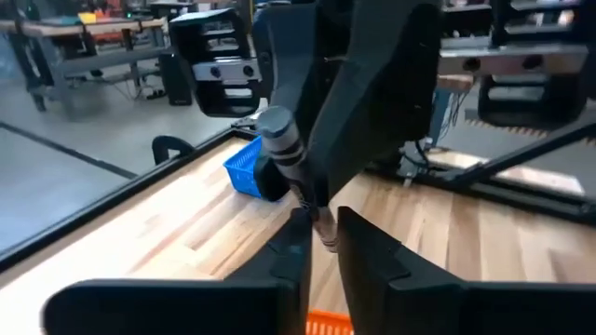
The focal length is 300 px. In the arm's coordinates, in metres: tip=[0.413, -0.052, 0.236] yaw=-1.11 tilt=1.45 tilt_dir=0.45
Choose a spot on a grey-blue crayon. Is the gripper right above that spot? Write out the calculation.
Grey-blue crayon: pixel (282, 142)
Going straight down, the gripper lands at: (327, 222)
Offset right in the image ~ -0.017 m
Offset up in the image ~ -0.023 m, after correcting for the viewing angle (in raw pixels, the point is above the landing spot)
Image right, in the arm's axes = (cos(yaw), sin(yaw)) = (cos(-1.11), sin(-1.11)) = (0.445, -0.896)
Image up, in the arm's axes = (-sin(yaw), cos(yaw)) = (0.896, 0.445)
Move = offset right * image right + offset up * image up = -0.017 * (0.445, -0.896) + (-0.023) * (0.896, 0.445) = (-0.028, 0.005) m
New position = tip + move = (0.413, -0.052) + (-0.028, 0.005) = (0.385, -0.047) m
Length of the move = sqrt((-0.028)**2 + 0.005**2) = 0.028 m
Lined up (within 0.02 m)? 0.028 >= 0.02, so no
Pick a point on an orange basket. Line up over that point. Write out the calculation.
Orange basket: pixel (326, 321)
Going straight down, the gripper lands at: (327, 222)
Offset right in the image ~ 0.024 m
Offset up in the image ~ 0.096 m, after correcting for the viewing angle (in raw pixels, the point is below the landing spot)
Image right, in the arm's axes = (cos(yaw), sin(yaw)) = (cos(-1.11), sin(-1.11)) = (0.445, -0.896)
Image up, in the arm's axes = (-sin(yaw), cos(yaw)) = (0.896, 0.445)
Move = offset right * image right + offset up * image up = 0.024 * (0.445, -0.896) + 0.096 * (0.896, 0.445) = (0.097, 0.021) m
New position = tip + move = (0.413, -0.052) + (0.097, 0.021) = (0.510, -0.031) m
Length of the move = sqrt(0.097**2 + 0.021**2) = 0.099 m
Lined up before the move (within 0.02 m)? 0.099 >= 0.02, so no
